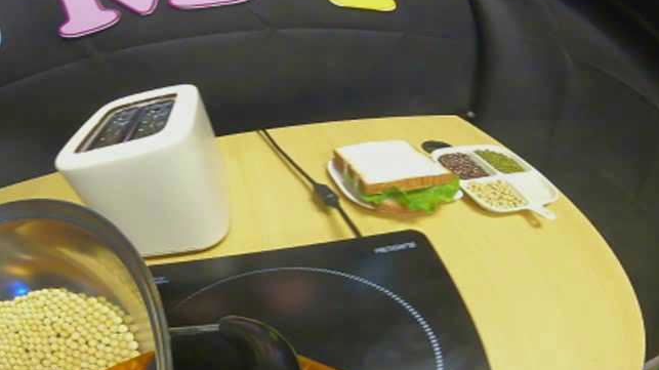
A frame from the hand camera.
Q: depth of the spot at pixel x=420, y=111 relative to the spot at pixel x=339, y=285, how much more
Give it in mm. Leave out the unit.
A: 612
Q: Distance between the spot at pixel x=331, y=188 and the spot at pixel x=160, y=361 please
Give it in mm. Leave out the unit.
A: 319
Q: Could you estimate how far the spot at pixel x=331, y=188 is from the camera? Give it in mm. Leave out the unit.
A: 387
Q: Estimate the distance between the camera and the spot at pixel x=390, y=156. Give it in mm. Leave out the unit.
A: 377
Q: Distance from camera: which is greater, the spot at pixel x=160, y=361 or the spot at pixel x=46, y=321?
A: spot at pixel x=46, y=321
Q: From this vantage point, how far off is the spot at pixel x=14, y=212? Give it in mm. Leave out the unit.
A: 123
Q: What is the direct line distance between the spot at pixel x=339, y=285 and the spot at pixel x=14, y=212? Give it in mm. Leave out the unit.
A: 236
